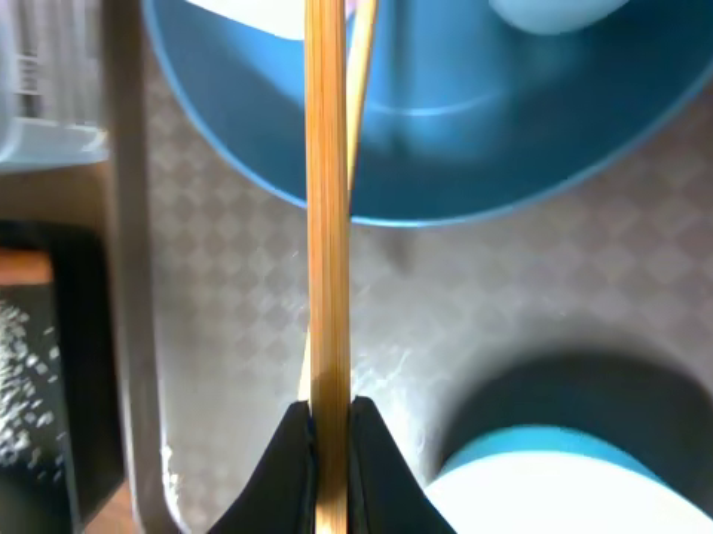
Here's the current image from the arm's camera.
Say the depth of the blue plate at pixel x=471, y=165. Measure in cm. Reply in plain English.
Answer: The blue plate at pixel x=471, y=165 sits about 18.3 centimeters away.
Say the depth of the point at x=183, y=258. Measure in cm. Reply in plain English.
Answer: The point at x=183, y=258 sits about 24.5 centimeters away.
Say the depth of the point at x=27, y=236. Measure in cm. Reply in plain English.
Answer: The point at x=27, y=236 sits about 26.7 centimeters away.
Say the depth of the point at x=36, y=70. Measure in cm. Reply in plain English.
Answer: The point at x=36, y=70 sits about 19.1 centimeters away.
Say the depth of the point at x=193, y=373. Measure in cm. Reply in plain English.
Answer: The point at x=193, y=373 sits about 25.4 centimeters away.
